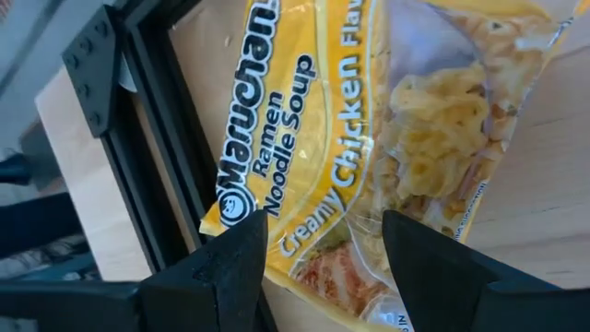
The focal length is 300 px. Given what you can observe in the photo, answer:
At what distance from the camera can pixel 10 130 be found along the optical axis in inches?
70.65

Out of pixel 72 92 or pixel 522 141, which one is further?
pixel 72 92

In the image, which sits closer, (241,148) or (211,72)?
(241,148)

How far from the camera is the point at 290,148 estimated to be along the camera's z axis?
0.107 metres

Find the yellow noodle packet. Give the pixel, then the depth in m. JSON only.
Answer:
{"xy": [369, 158], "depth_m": 0.096}

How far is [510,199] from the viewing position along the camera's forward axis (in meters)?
0.106

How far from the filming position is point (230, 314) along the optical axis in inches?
2.61

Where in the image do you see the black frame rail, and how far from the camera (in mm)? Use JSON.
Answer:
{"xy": [148, 158], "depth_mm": 191}

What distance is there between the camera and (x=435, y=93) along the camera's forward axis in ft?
0.287

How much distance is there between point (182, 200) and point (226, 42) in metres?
0.090

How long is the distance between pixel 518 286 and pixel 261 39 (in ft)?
0.330

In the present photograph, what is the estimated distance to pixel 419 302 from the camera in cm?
8.1

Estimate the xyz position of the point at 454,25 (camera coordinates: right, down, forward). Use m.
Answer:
(0.044, -0.041, 0.083)

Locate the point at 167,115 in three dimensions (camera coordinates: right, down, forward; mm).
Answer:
(-72, -30, 165)

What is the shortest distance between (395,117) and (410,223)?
33 mm

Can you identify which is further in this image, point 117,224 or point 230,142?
point 117,224

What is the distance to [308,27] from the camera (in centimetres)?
9.7

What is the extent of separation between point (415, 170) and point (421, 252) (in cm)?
2.6

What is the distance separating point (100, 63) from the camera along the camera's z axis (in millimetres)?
173
